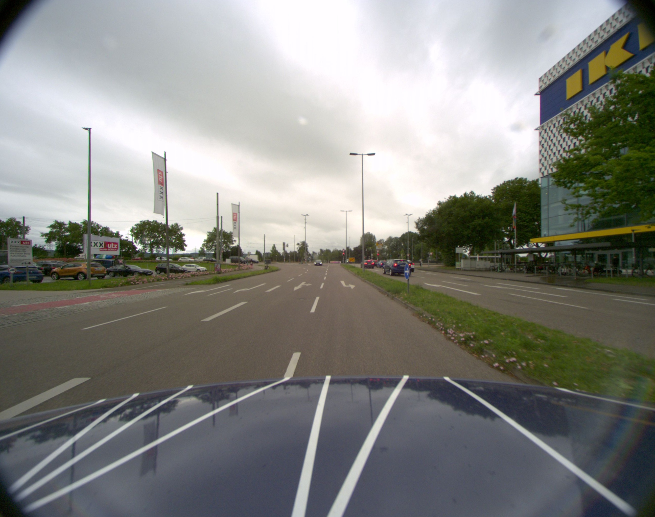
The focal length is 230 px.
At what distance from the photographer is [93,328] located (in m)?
6.56

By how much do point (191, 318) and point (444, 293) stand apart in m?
10.1

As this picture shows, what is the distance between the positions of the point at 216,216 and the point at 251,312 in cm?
2365

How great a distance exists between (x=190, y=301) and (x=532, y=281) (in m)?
23.1

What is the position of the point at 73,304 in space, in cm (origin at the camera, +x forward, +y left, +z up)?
(1023, 1136, -193)

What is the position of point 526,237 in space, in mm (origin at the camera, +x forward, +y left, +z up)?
(50118, -43065, 5017)

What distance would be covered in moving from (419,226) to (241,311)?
127ft

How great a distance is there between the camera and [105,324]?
6843 mm

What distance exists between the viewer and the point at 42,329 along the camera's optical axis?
6569 mm

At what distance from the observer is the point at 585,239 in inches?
1299

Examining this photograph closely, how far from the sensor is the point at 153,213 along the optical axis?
18.8 metres

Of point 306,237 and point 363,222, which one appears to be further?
point 306,237

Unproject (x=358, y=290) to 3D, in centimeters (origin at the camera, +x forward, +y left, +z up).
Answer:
(1245, -159, -157)

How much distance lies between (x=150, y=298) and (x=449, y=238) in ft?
114

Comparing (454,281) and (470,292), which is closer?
(470,292)

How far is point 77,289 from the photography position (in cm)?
1439

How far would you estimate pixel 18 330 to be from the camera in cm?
655

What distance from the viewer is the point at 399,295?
8676 mm

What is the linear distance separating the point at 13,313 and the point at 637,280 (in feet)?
109

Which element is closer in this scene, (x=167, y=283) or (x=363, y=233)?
(x=167, y=283)

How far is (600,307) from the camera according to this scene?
7.81 metres

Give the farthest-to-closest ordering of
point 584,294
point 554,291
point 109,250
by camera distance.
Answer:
1. point 109,250
2. point 554,291
3. point 584,294

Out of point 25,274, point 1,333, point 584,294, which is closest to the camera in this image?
point 1,333
